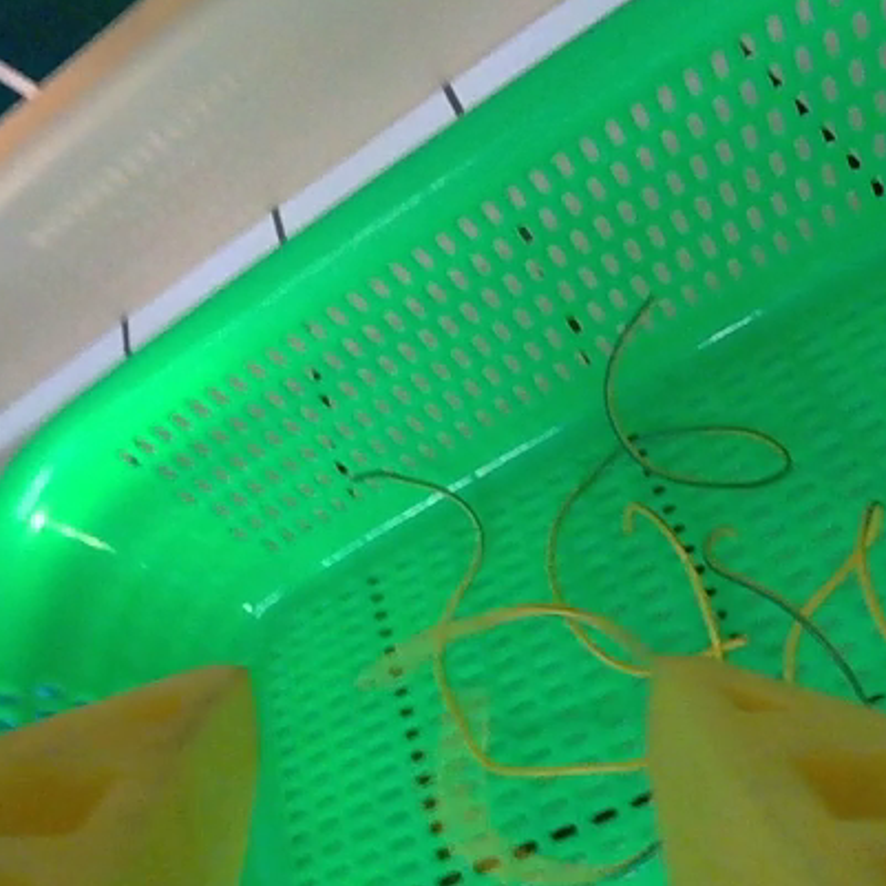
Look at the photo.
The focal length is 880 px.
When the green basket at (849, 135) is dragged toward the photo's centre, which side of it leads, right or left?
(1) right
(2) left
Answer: 2
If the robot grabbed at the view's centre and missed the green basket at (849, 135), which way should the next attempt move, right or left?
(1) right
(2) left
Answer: 1
